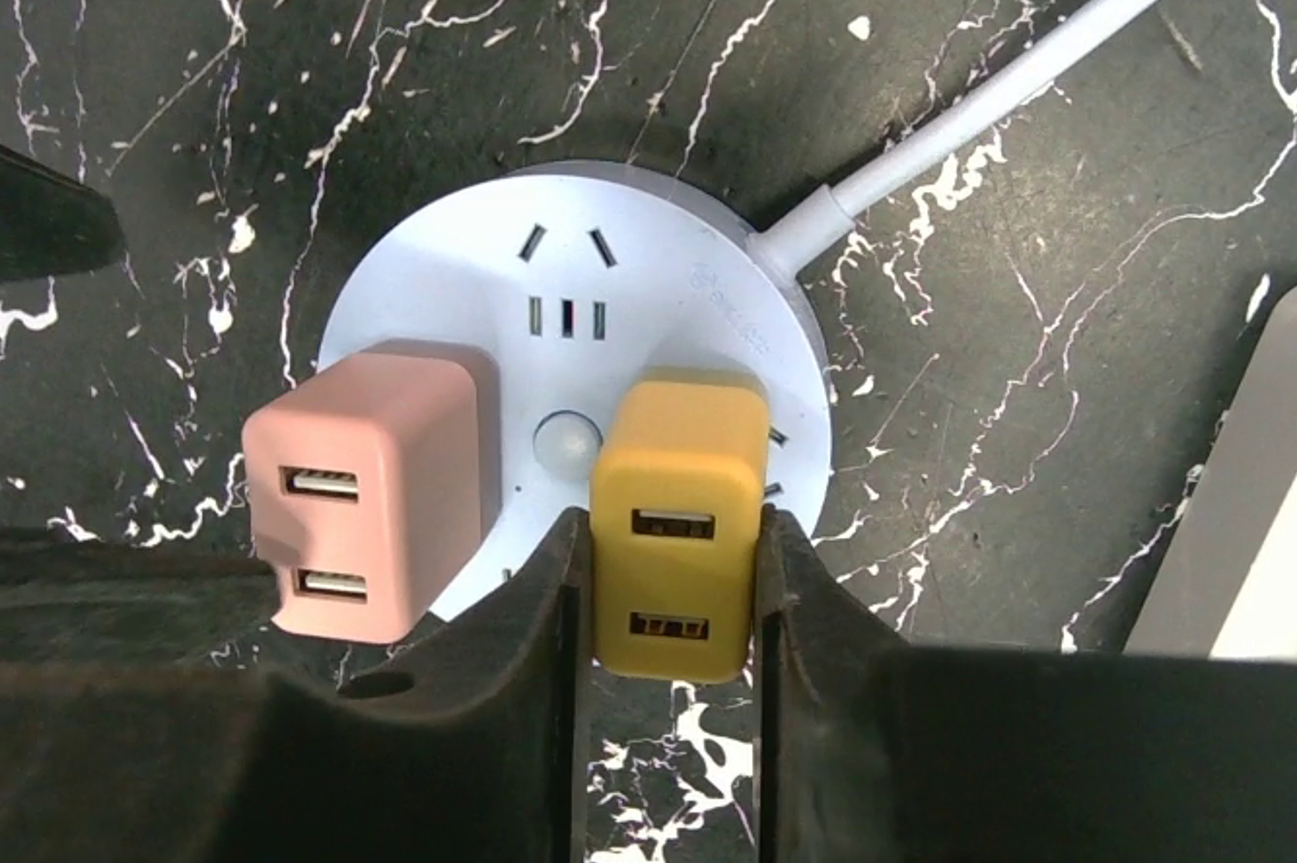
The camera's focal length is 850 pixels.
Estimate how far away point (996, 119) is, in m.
0.170
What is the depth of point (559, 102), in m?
0.179
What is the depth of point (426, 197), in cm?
18.8
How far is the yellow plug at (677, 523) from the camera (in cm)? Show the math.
Actual size ≈ 2.5 cm
Endpoints: (590, 515), (756, 531)
Size in pixels = √((756 - 590)² + (531 - 515)²) = 167 px
Distance = focal length · actual size / size in pixels = 850 · 2.5 / 167 = 12.7 cm
